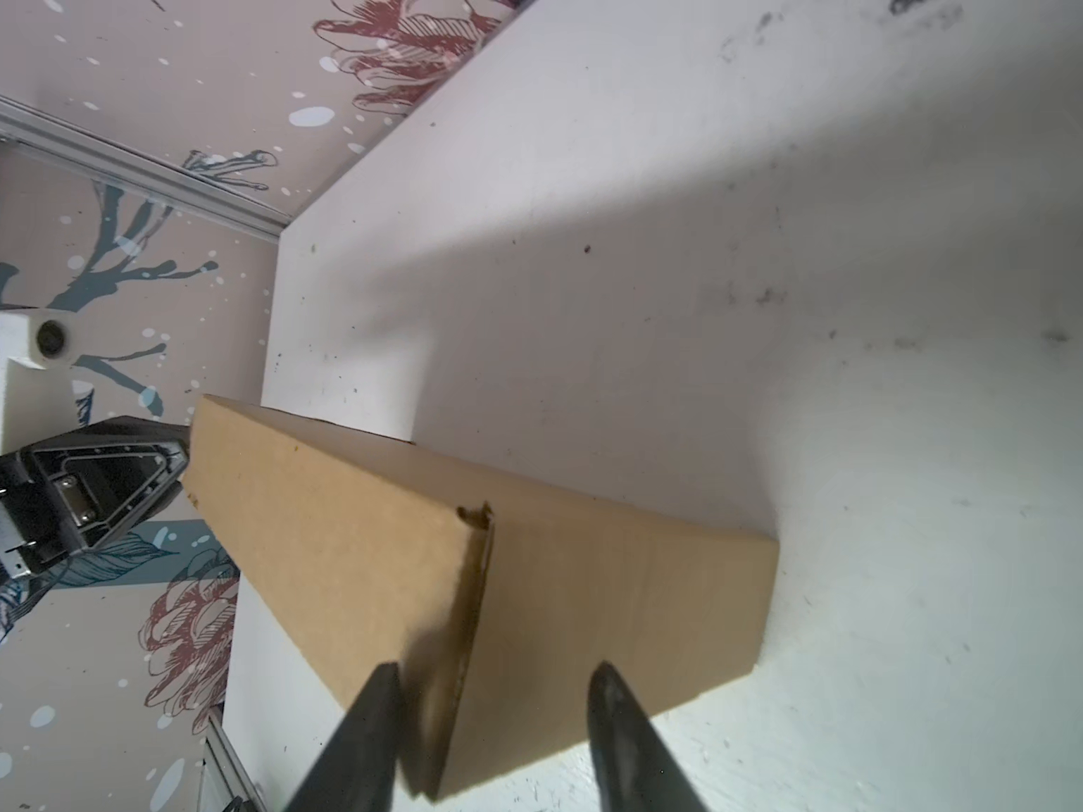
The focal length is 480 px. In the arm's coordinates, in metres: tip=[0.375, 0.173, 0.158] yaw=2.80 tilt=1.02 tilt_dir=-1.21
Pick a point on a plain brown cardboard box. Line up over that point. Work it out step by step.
Plain brown cardboard box: pixel (473, 573)
Where the gripper would land: (491, 687)
Error right in the image ≈ 0.009 m (measured parallel to the ground, though from here the point appears left of the landing spot)
Error up in the image ≈ 0.020 m
Image right, in the arm's axes = (cos(yaw), sin(yaw)) = (cos(2.80), sin(2.80)) = (-0.942, 0.335)
Image up, in the arm's axes = (-sin(yaw), cos(yaw)) = (-0.335, -0.942)
Move = error right × image right + error up × image up = 0.009 × (-0.942, 0.335) + 0.020 × (-0.335, -0.942) = (-0.015, -0.016) m
New position = tip + move = (0.375, 0.173) + (-0.015, -0.016) = (0.360, 0.157) m
Length of the move = √((-0.015)² + (-0.016)²) = 0.022 m
Lined up already (within 0.02 m)? 0.022 ≥ 0.02, so no
